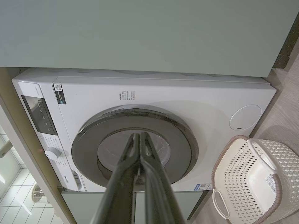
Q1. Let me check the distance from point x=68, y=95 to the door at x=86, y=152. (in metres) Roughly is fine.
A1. 0.24

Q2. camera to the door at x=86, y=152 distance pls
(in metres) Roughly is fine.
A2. 0.56

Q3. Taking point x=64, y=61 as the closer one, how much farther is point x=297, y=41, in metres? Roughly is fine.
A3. 0.08

